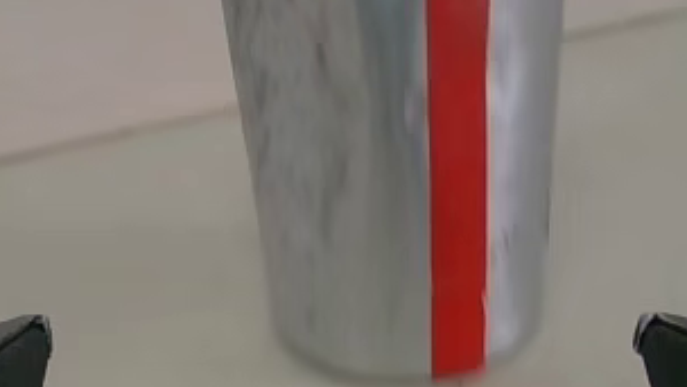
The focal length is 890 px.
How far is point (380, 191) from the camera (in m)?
0.141
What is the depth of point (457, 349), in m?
0.155
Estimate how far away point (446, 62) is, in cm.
12.9
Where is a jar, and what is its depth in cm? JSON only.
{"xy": [392, 62], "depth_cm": 13.0}
